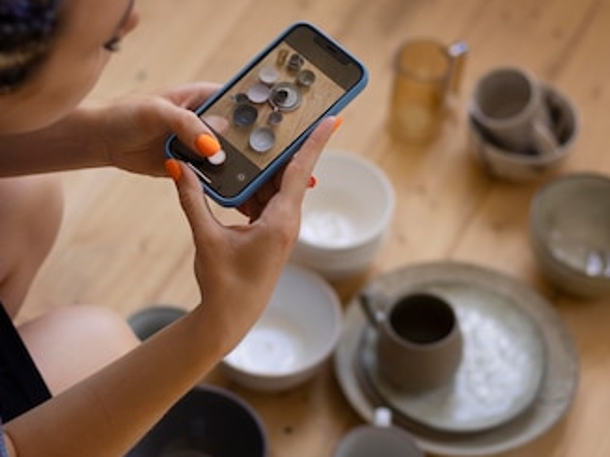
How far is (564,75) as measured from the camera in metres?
1.77

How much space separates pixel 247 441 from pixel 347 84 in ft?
1.58

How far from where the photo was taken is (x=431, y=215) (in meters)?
1.63

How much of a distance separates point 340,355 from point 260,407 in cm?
11

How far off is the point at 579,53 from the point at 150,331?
74 centimetres

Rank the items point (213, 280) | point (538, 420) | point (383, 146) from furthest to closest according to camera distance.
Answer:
point (383, 146)
point (538, 420)
point (213, 280)

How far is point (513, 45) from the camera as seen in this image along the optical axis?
180cm

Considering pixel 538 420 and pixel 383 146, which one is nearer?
pixel 538 420

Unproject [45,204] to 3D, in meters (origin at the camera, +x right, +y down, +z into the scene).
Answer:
(-0.25, -0.02, 1.25)

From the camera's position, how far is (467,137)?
1.70 m

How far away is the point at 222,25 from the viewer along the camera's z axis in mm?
1801

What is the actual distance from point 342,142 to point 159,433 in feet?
1.60

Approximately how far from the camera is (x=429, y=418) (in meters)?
1.43

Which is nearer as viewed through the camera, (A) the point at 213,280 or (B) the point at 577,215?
(A) the point at 213,280

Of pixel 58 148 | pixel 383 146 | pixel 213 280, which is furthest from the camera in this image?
pixel 383 146

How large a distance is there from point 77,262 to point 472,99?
546mm

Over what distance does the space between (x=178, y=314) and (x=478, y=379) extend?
1.15ft

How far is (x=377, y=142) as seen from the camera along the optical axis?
1698 millimetres

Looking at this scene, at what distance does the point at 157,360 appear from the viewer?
973 mm

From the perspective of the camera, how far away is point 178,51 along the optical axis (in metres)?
1.77

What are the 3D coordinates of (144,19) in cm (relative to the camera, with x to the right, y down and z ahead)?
(-23, -29, 181)

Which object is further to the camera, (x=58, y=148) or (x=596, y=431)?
(x=596, y=431)

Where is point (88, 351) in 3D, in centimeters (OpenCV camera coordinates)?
(-20, 12, 120)
